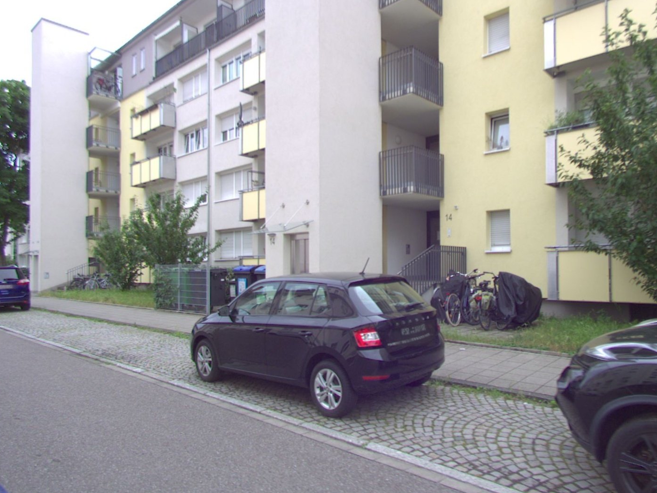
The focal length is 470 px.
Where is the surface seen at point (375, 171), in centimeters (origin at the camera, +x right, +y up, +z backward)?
(140, 215, -1379)

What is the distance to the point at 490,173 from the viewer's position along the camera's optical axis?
42.9 ft

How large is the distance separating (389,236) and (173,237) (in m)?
9.24

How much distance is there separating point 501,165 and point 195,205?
16.5m

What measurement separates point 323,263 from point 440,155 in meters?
5.07

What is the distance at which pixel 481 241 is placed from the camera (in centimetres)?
1319

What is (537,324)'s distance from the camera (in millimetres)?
9309

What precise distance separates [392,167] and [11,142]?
3860 cm

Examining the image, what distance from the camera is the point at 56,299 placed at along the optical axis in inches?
926

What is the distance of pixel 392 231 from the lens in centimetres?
1589

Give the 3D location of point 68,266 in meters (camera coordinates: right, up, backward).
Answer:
(-16.08, -1.23, -30.31)

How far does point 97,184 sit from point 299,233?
26104 millimetres

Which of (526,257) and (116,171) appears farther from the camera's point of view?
(116,171)

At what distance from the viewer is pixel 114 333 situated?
11272mm

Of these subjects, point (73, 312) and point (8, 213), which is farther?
point (8, 213)

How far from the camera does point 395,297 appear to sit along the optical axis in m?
5.76

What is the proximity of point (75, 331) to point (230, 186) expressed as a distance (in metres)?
12.1

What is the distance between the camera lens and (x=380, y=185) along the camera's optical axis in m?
13.9

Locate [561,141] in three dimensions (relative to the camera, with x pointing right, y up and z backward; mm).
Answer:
(4644, 2046, -9073)

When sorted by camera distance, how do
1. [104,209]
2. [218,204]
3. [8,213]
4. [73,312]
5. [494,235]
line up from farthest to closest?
[8,213] > [104,209] > [218,204] > [73,312] > [494,235]

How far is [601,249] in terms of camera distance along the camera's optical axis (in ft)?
33.7

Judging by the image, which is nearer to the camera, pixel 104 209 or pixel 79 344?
pixel 79 344

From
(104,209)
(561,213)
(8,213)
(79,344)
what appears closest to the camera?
(79,344)
